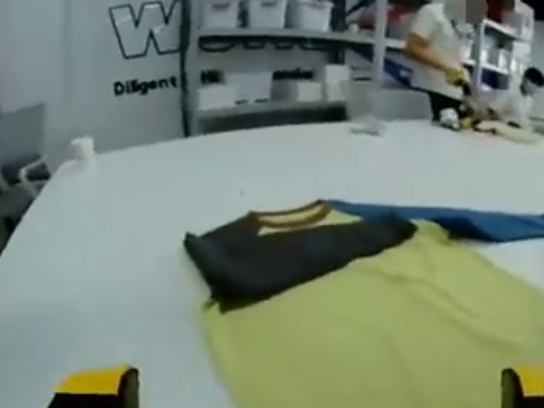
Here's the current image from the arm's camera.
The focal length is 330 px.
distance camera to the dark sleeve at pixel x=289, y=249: 42.1 cm
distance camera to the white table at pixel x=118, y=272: 39.3 cm
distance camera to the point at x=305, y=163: 79.4 cm
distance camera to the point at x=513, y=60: 327.5 cm
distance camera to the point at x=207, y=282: 36.6 cm
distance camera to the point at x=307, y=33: 215.7 cm
